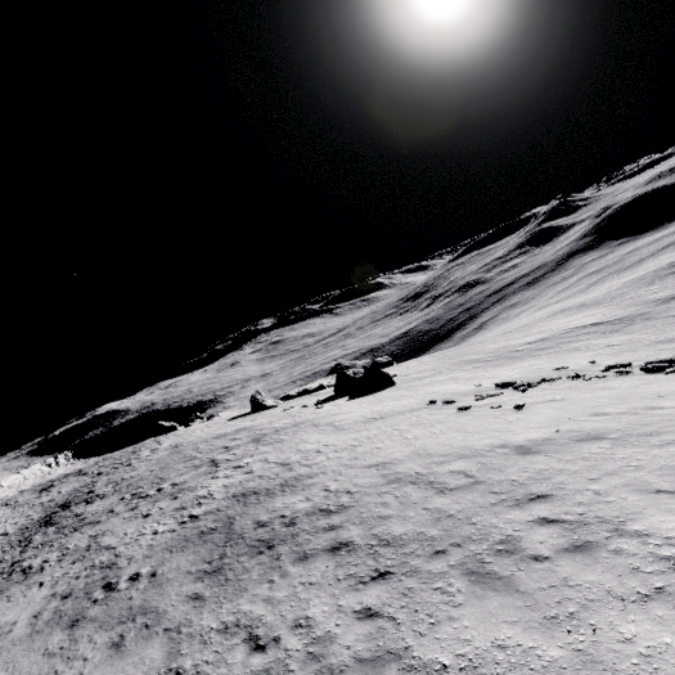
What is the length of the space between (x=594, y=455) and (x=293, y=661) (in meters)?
8.85

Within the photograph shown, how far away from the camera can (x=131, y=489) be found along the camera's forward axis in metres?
28.0

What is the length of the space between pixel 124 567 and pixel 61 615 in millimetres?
2181

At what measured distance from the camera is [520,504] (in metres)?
9.43

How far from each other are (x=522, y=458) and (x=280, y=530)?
7806mm

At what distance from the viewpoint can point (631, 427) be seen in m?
12.2

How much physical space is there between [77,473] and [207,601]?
46.8 m

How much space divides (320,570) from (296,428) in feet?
57.4

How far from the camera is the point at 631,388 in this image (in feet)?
57.4

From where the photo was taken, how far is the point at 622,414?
13.6m

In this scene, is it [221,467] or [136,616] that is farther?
[221,467]

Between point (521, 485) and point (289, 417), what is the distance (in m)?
24.9

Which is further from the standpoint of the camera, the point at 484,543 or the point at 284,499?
the point at 284,499

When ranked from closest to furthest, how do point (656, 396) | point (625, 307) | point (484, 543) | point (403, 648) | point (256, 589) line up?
point (403, 648) → point (484, 543) → point (256, 589) → point (656, 396) → point (625, 307)

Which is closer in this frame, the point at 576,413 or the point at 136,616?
the point at 136,616

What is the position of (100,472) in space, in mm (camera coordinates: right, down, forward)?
(-23684, 13770, 41108)

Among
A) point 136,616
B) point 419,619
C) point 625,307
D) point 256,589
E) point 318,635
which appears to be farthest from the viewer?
point 625,307

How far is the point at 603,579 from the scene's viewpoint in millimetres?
6413

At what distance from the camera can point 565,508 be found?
8.66 metres

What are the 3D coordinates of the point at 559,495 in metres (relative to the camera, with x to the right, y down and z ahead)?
(5.12, 3.69, 9.22)

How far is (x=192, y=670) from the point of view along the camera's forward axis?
8.06 meters

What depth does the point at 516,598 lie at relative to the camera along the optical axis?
6677mm

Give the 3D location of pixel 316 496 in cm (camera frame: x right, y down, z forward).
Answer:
(-72, 575, 1440)
